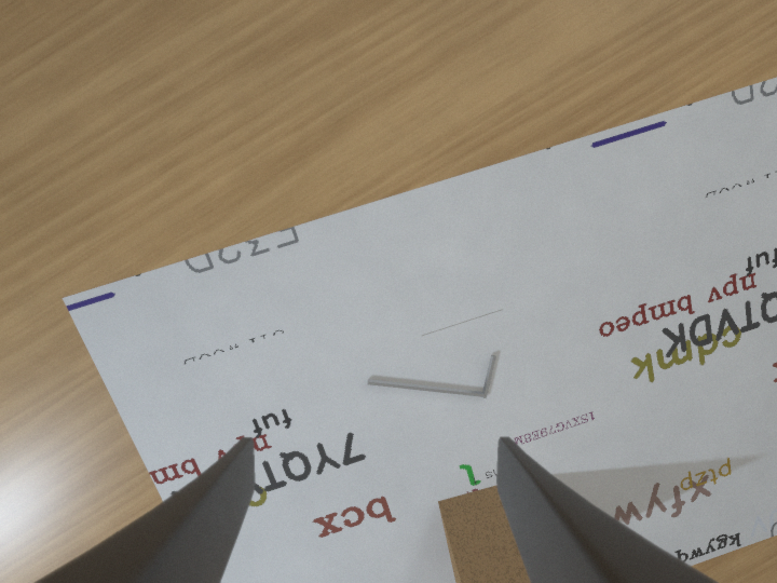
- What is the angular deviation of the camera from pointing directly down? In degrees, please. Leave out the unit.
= 17
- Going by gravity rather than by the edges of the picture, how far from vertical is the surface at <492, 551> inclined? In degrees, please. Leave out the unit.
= 35
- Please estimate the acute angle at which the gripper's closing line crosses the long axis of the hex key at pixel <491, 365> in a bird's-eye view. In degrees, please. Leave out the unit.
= 10
